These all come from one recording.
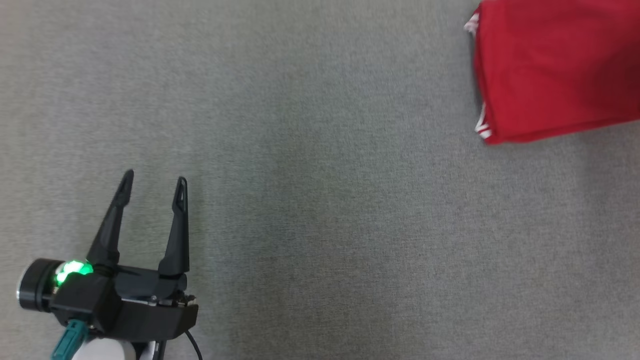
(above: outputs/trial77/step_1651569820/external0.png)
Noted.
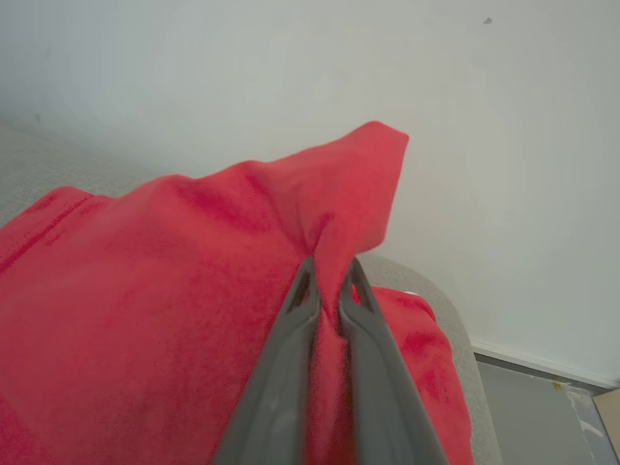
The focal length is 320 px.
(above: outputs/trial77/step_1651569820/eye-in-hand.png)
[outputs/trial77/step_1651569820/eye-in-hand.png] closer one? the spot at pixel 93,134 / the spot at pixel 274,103 spot at pixel 274,103
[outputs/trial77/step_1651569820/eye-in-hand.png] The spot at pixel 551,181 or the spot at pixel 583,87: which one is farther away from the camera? spot at pixel 551,181
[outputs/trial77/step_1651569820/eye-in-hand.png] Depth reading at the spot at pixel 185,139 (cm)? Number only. 39.8
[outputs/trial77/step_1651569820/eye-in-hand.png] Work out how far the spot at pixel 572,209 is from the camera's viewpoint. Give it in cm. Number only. 38.0
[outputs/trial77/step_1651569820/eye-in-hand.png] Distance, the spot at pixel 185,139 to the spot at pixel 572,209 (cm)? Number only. 49.5
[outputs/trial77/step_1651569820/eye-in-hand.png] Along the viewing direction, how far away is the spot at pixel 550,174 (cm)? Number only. 35.5
